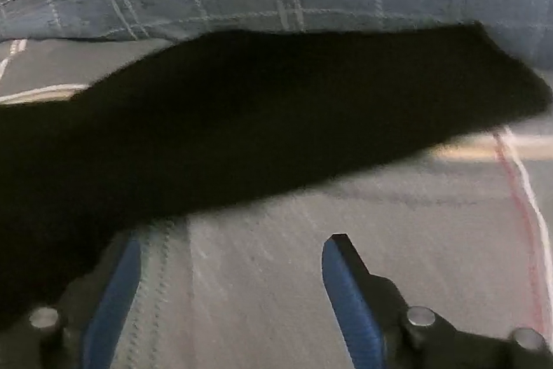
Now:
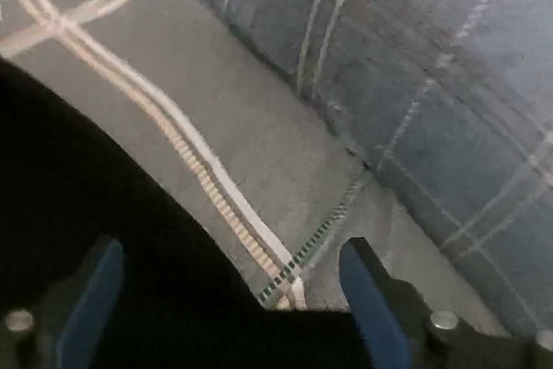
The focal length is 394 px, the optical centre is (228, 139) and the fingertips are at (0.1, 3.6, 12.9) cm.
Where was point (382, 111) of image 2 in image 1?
out of view
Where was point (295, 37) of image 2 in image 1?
[107, 6]
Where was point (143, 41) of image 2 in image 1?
[32, 77]
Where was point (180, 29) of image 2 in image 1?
[46, 60]
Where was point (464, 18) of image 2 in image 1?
out of view
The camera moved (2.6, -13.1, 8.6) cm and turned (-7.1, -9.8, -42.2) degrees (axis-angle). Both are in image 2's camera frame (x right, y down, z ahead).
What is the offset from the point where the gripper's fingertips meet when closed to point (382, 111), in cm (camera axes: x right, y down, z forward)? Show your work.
Match in image 1: out of view, so can't triangulate
Estimated depth ≈ 24.5 cm
Right of the camera ≈ 10.1 cm
Down from the camera ≈ -1.8 cm
From the fingertips = (right, down, depth) − fingertips = (10.1, -1.8, 24.5) − (0.1, 3.6, 12.9) = (10.0, -5.4, 11.6) cm
Would closing now pinch that exact spot? no
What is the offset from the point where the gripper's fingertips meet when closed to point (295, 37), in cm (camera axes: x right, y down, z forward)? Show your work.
Match in image 1: (107, 6)
Lens distortion: too large to triangulate
Estimated depth ≈ 27.3 cm
Right of the camera ≈ 4.8 cm
Down from the camera ≈ -7.3 cm
From the fingertips = (right, down, depth) − fingertips = (4.8, -7.3, 27.3) − (0.1, 3.6, 12.9) = (4.7, -10.9, 14.4) cm
Would closing now pinch that exact spot? no
